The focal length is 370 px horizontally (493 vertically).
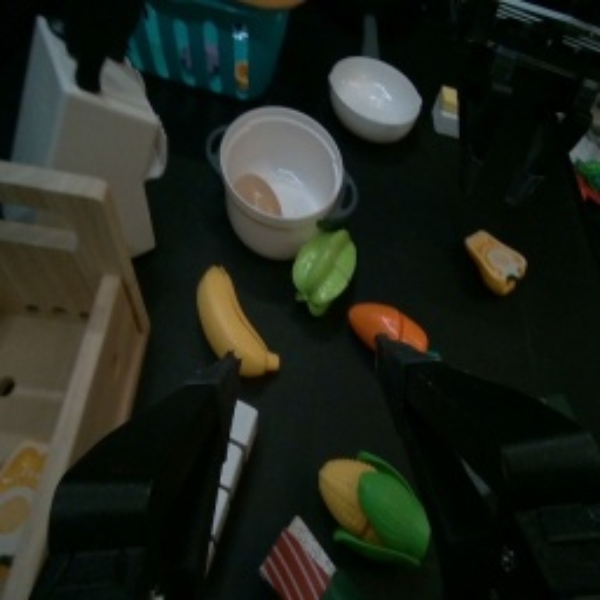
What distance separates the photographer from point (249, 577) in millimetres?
236

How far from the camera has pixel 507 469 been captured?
7.1 centimetres

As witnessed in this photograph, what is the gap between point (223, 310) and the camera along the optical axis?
28.2 cm

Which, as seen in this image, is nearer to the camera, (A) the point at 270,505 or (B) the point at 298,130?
(A) the point at 270,505

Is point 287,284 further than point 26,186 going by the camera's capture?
Yes

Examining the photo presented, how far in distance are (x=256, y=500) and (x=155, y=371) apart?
0.352ft

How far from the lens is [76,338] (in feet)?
0.906

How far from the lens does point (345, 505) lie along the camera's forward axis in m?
0.238

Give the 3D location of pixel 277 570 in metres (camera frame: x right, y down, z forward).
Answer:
(-0.014, 0.119, 0.217)

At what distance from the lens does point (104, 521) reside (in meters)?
0.068

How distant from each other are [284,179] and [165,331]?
0.540 ft

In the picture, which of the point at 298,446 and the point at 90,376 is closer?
the point at 90,376

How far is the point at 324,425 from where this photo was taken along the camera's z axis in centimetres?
28.6

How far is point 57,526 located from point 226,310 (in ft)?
0.711

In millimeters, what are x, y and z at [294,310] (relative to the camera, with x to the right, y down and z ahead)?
(-6, 5, 326)

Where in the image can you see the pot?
(277,179)

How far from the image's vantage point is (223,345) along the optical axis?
0.278m
